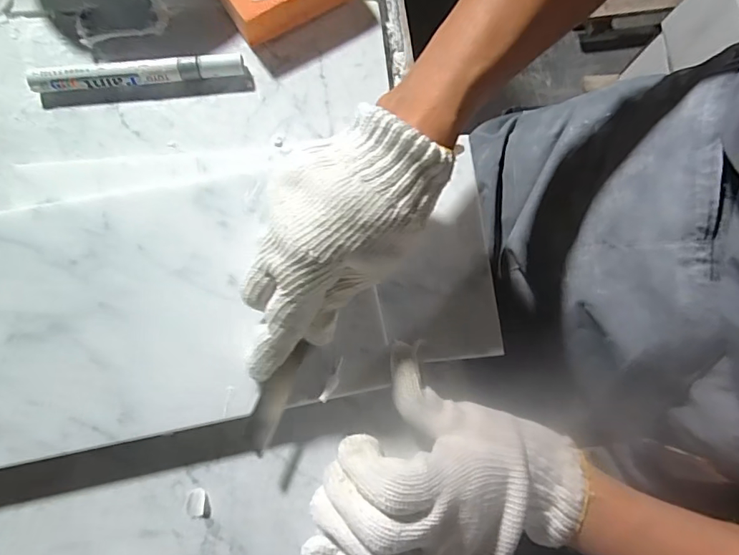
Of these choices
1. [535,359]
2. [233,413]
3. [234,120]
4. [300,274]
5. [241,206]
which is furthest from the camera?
[535,359]

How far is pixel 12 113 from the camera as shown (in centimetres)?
33.5

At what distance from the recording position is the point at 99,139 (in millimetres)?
331

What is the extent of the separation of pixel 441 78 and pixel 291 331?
15.2 centimetres

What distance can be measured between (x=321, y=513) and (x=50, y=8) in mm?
403

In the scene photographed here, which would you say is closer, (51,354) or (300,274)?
(300,274)

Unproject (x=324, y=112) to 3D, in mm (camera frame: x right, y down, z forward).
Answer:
(-32, -119, 344)

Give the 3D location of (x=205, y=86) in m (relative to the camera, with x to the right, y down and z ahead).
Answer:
(-0.118, -0.137, 0.341)

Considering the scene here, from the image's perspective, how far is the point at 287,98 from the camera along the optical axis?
1.129ft

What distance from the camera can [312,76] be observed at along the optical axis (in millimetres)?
349

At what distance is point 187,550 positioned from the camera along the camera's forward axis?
0.276m

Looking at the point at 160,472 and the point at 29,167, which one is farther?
the point at 29,167

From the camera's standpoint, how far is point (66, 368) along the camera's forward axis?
0.904ft

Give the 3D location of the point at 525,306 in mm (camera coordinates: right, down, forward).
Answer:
(127, 23, 392)

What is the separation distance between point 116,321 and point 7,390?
0.070 meters

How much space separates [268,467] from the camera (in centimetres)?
28.7

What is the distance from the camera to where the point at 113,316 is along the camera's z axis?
0.284 m

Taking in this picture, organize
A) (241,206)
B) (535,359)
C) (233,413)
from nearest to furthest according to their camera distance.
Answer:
(233,413) → (241,206) → (535,359)

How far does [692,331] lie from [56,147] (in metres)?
0.410

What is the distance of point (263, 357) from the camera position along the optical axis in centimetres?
26.0

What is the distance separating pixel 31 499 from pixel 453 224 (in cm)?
30.5

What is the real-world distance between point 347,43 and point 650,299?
0.271 m

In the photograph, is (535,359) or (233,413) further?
(535,359)
